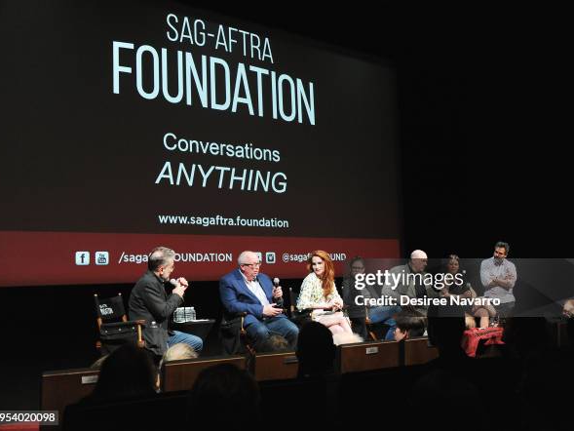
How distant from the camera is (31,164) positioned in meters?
4.36

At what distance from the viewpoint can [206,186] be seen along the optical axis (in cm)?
521

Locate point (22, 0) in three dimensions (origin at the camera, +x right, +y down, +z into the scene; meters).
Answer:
(-1.97, -1.60, 4.42)

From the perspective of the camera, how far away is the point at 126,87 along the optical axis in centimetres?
484

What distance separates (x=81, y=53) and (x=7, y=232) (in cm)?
150

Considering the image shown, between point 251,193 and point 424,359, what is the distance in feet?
8.38

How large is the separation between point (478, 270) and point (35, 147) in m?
4.57

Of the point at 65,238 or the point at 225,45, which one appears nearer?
the point at 65,238

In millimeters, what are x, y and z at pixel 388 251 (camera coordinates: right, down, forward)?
(1105, 388, 6445)

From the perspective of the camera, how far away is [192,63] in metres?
5.22

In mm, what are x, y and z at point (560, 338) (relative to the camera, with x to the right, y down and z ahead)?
(1996, 898, 4304)

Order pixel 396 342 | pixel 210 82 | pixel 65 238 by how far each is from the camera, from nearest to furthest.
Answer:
pixel 396 342, pixel 65 238, pixel 210 82

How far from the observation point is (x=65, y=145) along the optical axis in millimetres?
4527

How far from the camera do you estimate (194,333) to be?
4.96 metres

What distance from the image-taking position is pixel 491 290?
6.01 meters

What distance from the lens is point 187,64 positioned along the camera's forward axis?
205 inches

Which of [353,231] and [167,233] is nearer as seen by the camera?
[167,233]

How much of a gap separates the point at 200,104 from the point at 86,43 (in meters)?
1.07

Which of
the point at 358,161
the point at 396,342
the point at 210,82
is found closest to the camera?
the point at 396,342

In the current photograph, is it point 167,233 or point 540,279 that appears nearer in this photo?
point 167,233

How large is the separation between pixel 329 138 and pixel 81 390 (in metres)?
4.18

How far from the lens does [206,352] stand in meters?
5.74

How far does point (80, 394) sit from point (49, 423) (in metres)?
0.17
